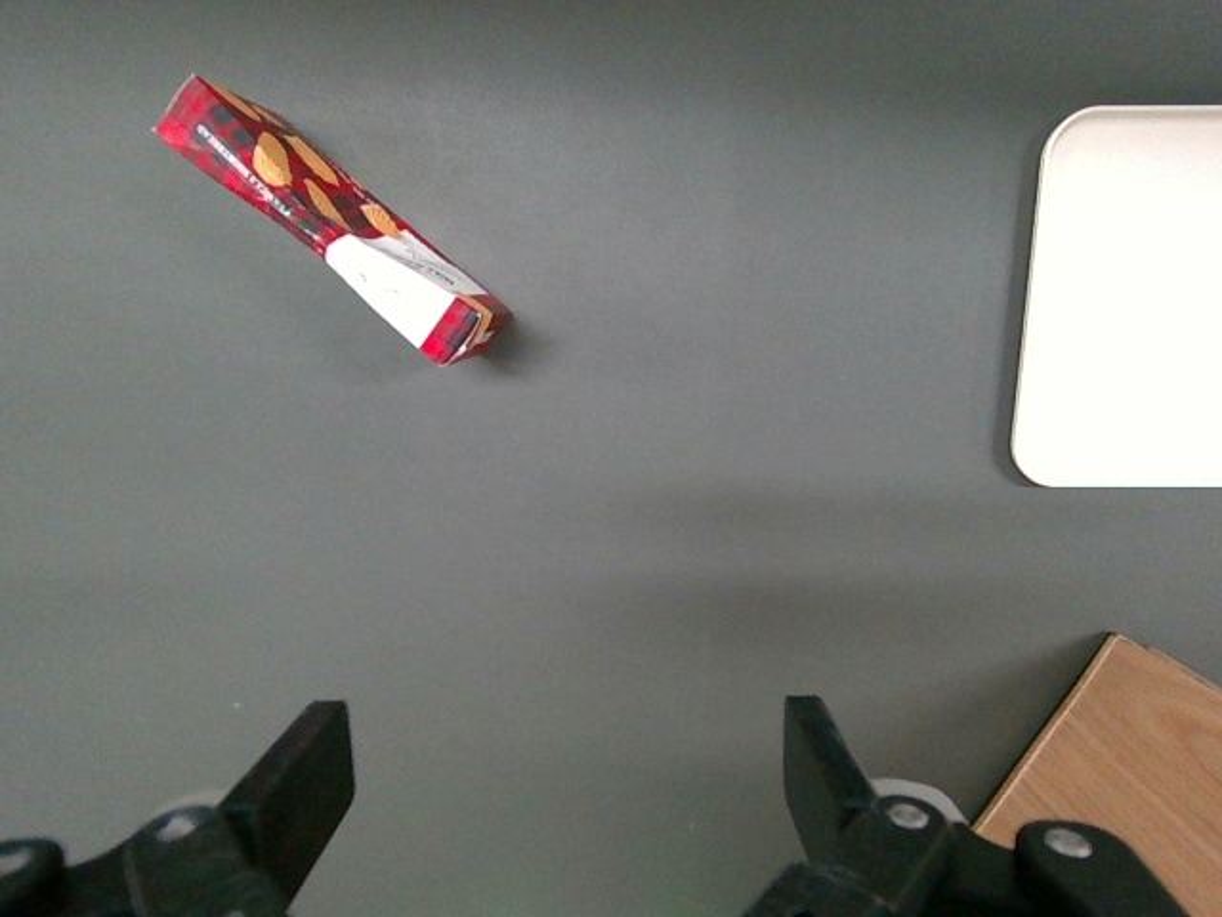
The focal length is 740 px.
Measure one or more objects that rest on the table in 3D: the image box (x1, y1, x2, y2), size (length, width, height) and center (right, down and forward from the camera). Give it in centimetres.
- red cookie box: [155, 76, 512, 365]; [21.8, 4.8, 11.1]; [-16.2, -14.6, 48.0] cm

